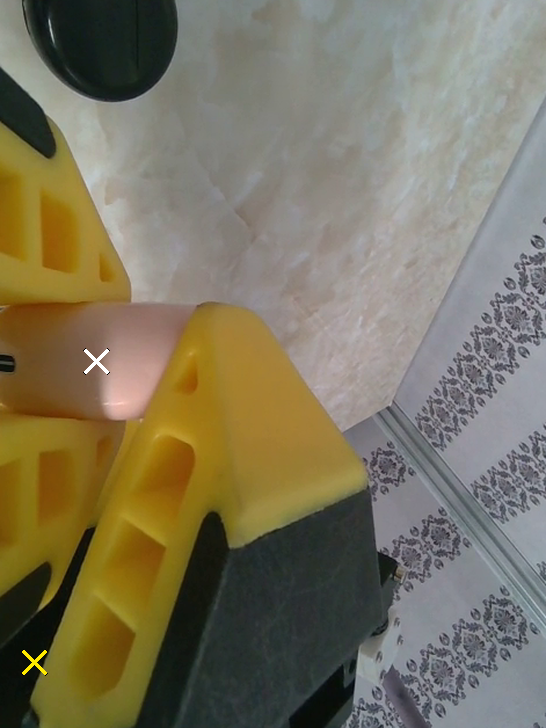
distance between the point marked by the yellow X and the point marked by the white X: 2.9 inches
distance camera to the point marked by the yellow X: 3.8 inches
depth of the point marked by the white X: 2.7 inches
